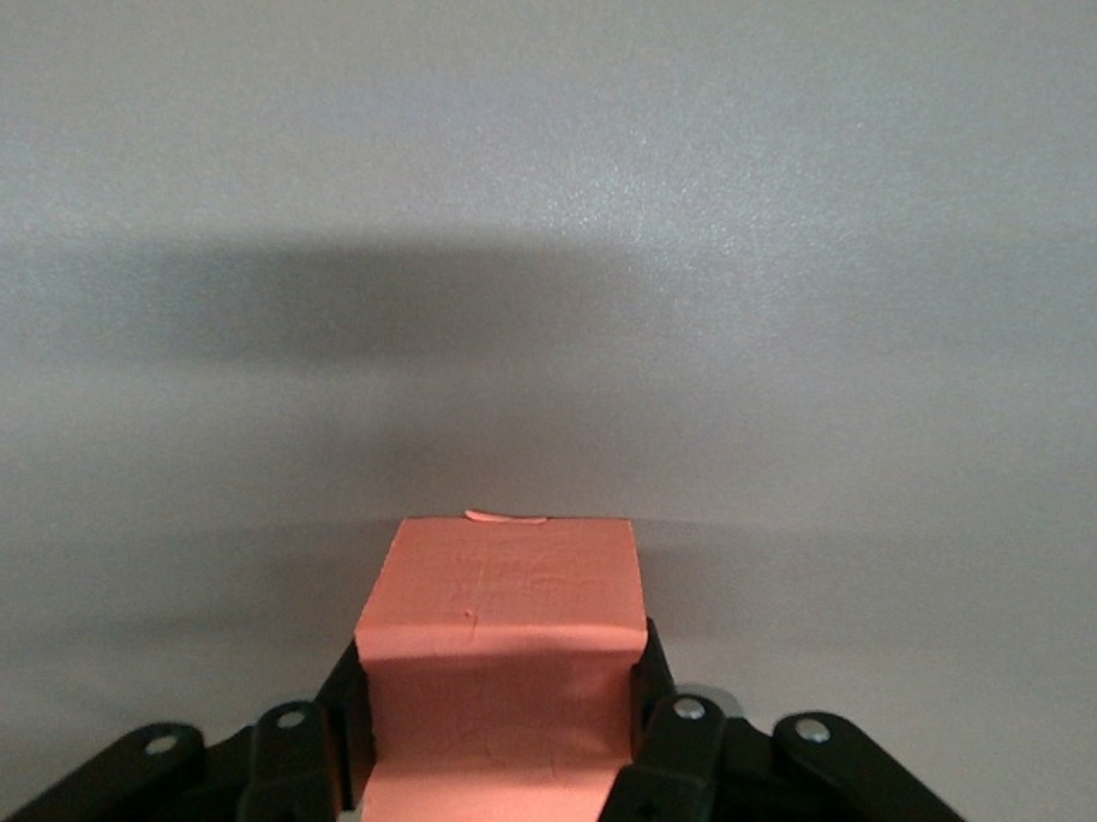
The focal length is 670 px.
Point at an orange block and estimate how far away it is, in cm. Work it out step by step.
Location: (501, 634)
Edge pixels: (367, 670), (628, 670)
Apparent size = 628 - 367 = 261 px
Actual size ≈ 5.3 cm
Depth = focal length * actual size / apparent size = 670 * 5.3 / 261 = 13.6 cm
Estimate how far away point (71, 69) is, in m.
0.15
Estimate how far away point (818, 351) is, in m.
0.17
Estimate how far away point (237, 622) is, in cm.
18.7
